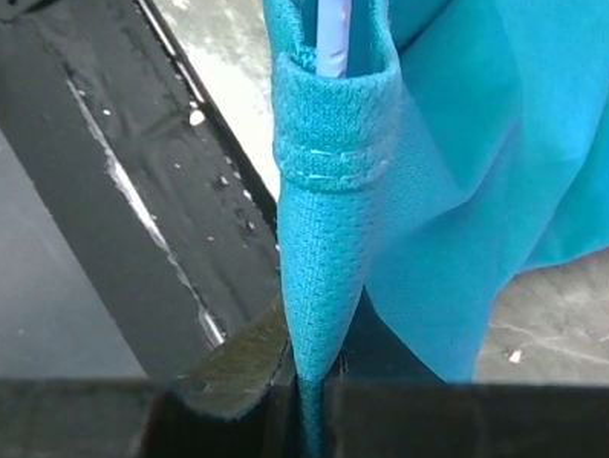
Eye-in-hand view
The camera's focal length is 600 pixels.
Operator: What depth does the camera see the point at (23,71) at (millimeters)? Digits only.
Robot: 393
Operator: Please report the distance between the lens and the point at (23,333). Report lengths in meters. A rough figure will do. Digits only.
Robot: 0.40
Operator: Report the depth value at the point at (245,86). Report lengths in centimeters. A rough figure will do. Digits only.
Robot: 37
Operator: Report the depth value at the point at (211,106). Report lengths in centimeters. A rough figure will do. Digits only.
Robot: 37
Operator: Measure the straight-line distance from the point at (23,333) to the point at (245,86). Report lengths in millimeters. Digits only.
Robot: 214
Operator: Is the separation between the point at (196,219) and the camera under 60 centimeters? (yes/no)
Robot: Yes
